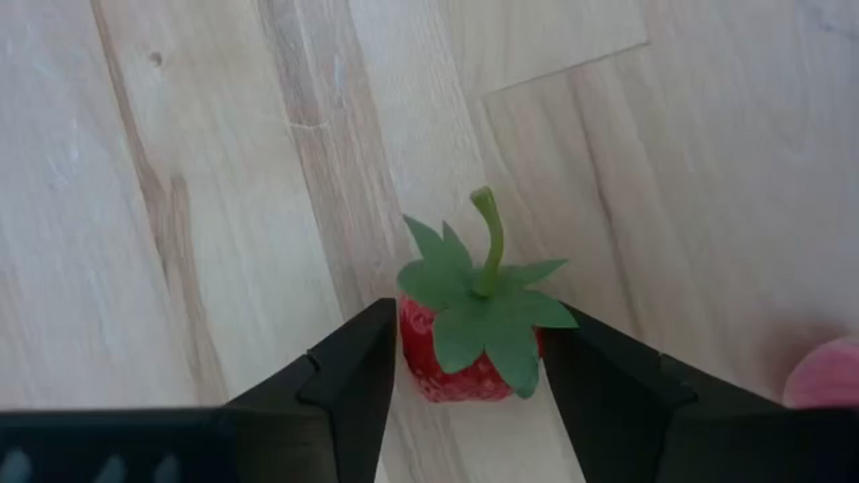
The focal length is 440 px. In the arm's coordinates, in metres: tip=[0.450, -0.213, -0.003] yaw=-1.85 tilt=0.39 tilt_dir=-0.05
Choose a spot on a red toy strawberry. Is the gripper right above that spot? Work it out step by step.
Red toy strawberry: at (462, 365)
Going straight down, the gripper lands at: (473, 320)
Gap right in the picture ≈ -0.002 m
Gap up in the picture ≈ -0.004 m
Picture right, in the arm's axes = (cos(yaw), sin(yaw)) = (cos(-1.85), sin(-1.85)) = (-0.276, -0.961)
Picture up, in the arm's axes = (-sin(yaw), cos(yaw)) = (0.961, -0.276)
Move = gap right × picture right + gap up × picture up = -0.002 × (-0.276, -0.961) + (-0.004) × (0.961, -0.276) = (-0.003, 0.003) m
New position = tip + move = (0.450, -0.213) + (-0.003, 0.003) = (0.447, -0.210) m
Distance to move = √((-0.003)² + 0.003²) = 0.004 m
Lined up (within 0.02 m)? 0.004 < 0.02, so yes
